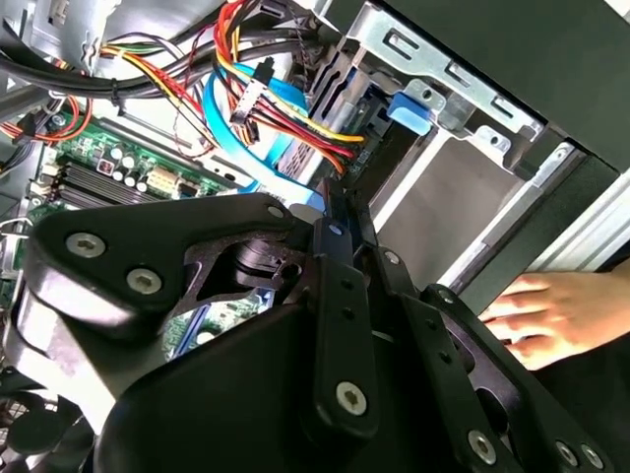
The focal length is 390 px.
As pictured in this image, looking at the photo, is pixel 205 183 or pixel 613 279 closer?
pixel 205 183

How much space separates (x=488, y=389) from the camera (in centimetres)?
10.1

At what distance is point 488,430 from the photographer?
0.232 feet

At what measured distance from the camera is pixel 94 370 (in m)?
0.065

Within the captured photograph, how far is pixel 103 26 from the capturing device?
0.684 feet

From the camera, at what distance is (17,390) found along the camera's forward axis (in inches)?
12.62

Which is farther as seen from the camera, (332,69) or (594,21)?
(332,69)

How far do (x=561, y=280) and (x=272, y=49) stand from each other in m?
0.363

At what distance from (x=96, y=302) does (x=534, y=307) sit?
41.6 centimetres

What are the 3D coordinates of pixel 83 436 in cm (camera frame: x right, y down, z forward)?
(-19.4, 16.9, 32.4)

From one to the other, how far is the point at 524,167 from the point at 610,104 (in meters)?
0.034

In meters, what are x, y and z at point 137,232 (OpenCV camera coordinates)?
(-0.036, -0.001, 0.080)

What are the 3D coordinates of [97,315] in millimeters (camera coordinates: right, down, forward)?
(-37, 14, 67)

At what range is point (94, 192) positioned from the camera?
299 mm

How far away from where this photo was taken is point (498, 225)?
0.554ft

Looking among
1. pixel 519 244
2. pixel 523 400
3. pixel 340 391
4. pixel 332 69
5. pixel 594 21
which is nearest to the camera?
pixel 340 391

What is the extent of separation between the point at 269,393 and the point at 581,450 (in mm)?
68

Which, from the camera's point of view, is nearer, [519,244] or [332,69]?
[519,244]

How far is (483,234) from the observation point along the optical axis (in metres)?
0.171

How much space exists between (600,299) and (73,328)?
0.458m

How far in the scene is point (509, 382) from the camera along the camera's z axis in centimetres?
9.5

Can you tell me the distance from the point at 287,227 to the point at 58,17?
0.197m

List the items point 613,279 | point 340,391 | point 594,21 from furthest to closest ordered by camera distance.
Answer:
1. point 613,279
2. point 594,21
3. point 340,391
